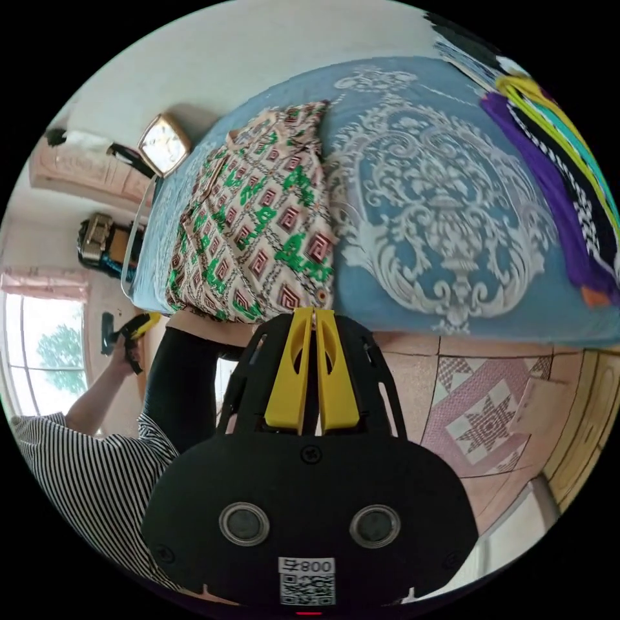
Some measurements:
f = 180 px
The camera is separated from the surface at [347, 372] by 0.076 metres.
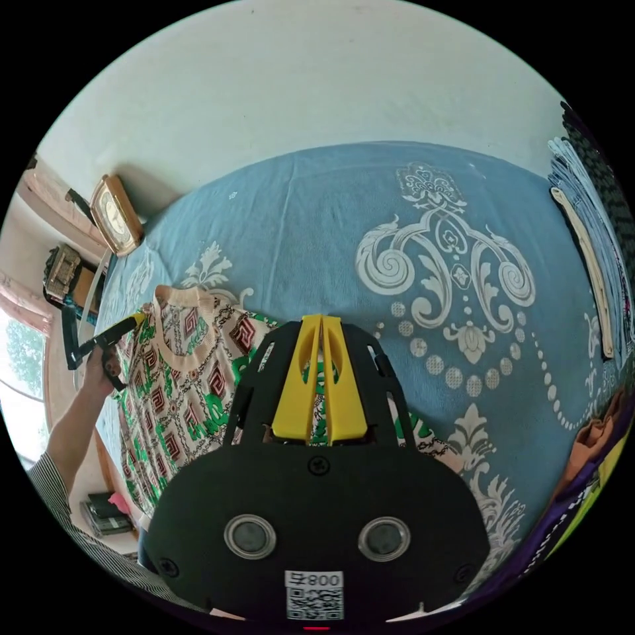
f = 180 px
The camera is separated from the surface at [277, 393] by 0.070 metres.
